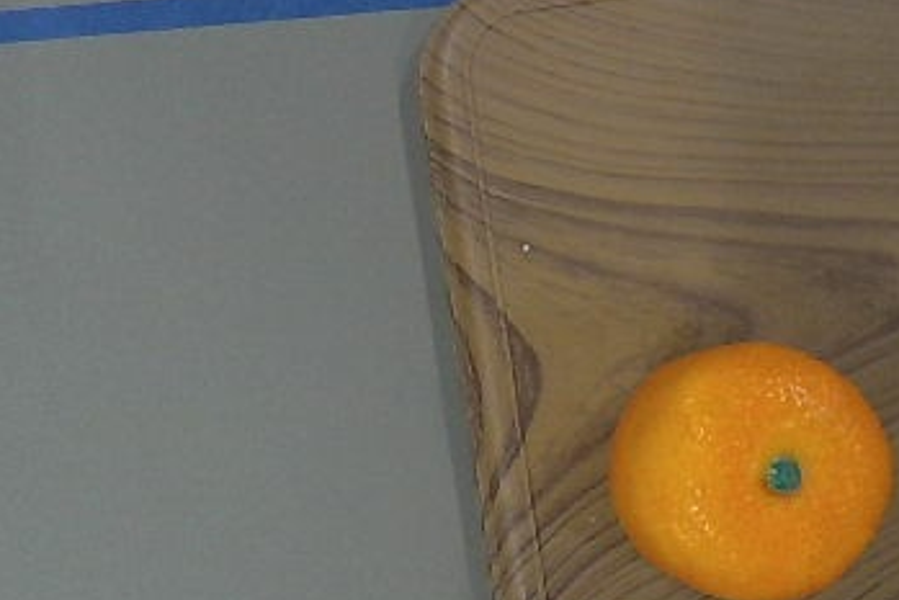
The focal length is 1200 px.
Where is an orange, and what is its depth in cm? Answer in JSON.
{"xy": [756, 475], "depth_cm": 30.8}
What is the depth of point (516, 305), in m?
0.358
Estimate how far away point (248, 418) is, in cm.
37.1
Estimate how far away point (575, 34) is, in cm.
35.7
